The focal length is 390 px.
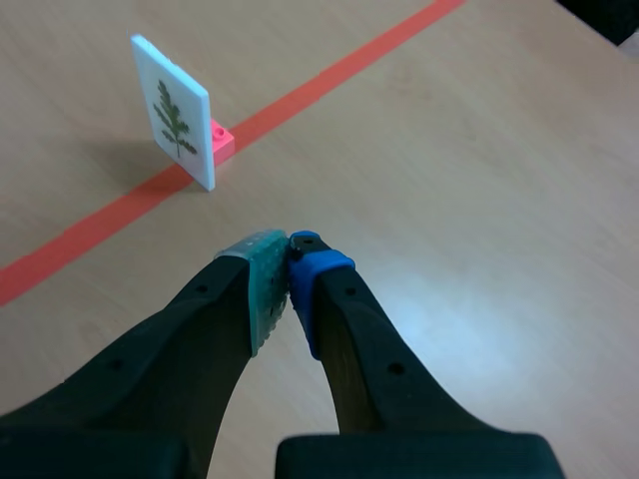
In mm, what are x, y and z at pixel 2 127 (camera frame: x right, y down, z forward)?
(-229, -78, 273)

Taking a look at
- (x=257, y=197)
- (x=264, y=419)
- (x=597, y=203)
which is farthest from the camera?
(x=597, y=203)

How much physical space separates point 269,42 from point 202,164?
17.0 cm

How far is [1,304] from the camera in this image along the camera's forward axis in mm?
228

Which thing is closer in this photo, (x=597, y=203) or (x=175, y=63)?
(x=175, y=63)

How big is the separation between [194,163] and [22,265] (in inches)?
4.84

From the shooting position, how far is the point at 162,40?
1.100ft

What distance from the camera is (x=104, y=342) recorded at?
0.761ft

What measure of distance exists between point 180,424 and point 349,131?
0.965ft

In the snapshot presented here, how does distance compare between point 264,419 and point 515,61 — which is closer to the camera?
point 264,419

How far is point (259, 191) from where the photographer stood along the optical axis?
29.6 centimetres

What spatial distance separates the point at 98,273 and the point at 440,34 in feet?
1.325

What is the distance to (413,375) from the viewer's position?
6.8 centimetres

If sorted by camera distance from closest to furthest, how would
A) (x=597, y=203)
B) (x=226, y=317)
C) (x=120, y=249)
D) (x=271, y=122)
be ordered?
(x=226, y=317)
(x=120, y=249)
(x=271, y=122)
(x=597, y=203)

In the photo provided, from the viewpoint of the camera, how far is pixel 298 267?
0.374ft

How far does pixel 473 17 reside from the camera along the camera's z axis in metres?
0.448

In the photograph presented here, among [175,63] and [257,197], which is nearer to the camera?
[257,197]

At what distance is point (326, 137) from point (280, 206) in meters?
0.079

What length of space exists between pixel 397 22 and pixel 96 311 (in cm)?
39.3

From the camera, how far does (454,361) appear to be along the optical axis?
27.4 centimetres

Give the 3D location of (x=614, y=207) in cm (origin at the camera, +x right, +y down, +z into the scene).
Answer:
(27.8, -2.9, 37.1)

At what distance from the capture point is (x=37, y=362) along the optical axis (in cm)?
22.0

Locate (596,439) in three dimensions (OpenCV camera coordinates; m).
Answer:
(0.192, 0.143, 0.273)
